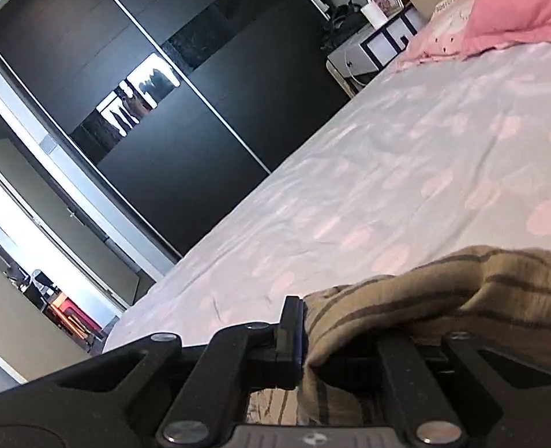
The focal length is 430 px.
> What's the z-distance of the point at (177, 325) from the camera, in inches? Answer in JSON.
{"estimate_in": 45.0}
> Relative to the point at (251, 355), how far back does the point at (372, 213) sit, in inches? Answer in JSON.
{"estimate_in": 29.5}
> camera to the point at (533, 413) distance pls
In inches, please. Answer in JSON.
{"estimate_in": 2.3}
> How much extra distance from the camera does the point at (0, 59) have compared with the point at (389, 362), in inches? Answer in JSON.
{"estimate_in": 81.0}
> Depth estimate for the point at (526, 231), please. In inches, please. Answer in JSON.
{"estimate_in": 19.4}
